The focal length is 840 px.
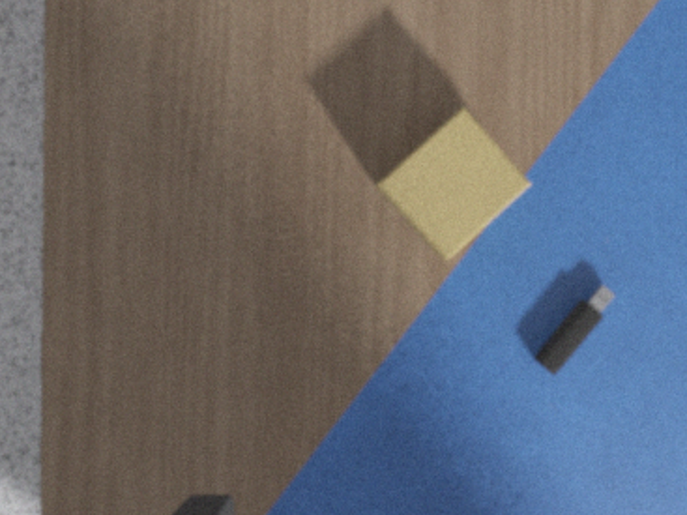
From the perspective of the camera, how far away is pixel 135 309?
1.397 feet

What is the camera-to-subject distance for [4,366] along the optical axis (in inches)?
46.77

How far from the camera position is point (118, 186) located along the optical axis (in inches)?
16.70

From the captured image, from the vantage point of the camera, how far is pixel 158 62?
422mm

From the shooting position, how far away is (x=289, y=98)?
0.422 metres

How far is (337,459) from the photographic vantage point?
426 millimetres

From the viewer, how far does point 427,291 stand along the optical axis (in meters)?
0.423

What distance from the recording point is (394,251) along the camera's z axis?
1.388ft
